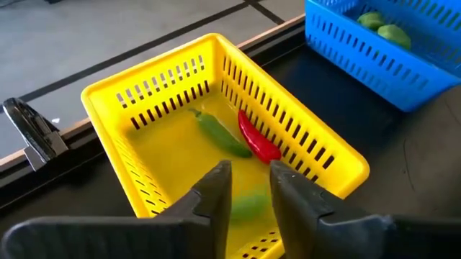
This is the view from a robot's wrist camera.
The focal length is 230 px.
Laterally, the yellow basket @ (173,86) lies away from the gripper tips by 6 cm to the left.
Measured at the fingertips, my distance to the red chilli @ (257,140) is 7 cm.
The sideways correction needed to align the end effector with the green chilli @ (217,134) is 2 cm to the left.
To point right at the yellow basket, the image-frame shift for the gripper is up.
